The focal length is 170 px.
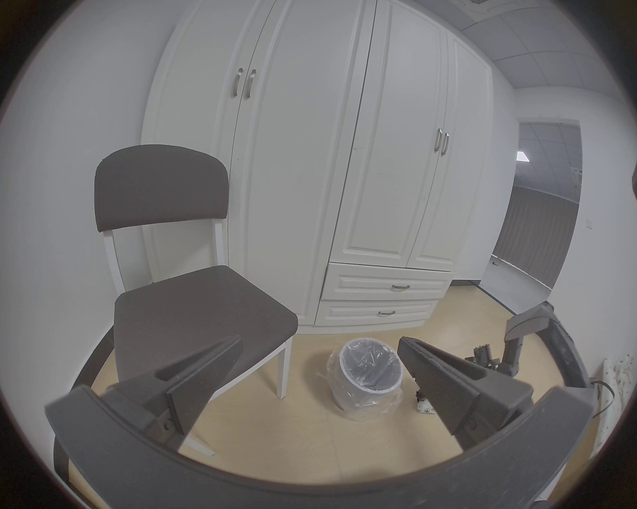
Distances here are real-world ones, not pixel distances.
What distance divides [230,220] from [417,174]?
757 millimetres

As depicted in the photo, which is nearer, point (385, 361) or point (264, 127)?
point (264, 127)

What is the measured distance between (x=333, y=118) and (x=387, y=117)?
0.21 metres

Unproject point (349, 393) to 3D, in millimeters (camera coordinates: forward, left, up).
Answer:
(437, -96, -427)

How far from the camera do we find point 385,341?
35.34 inches

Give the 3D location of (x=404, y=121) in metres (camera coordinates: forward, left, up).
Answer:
(0.513, -0.333, 0.514)

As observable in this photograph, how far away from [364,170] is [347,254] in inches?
13.28

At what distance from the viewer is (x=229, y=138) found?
459mm

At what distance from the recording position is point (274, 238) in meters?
0.63

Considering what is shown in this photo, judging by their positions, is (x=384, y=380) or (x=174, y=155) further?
(x=384, y=380)

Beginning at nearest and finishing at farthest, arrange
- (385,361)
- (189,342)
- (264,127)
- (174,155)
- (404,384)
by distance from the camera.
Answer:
(189,342)
(174,155)
(264,127)
(385,361)
(404,384)

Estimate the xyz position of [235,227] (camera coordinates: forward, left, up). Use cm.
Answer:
(58.7, 30.2, 10.0)

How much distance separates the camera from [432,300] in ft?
3.07

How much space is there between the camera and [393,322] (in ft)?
3.13

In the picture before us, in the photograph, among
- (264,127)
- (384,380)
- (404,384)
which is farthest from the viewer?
(404,384)

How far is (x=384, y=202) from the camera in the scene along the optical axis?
0.64m

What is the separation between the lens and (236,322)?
334mm

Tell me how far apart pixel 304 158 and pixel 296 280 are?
47.3 cm

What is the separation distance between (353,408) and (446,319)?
1.17m

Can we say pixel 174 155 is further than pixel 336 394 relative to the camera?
No

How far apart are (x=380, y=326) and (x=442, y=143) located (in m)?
1.00

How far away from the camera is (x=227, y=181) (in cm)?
48.6

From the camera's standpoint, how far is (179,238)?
55.4 centimetres
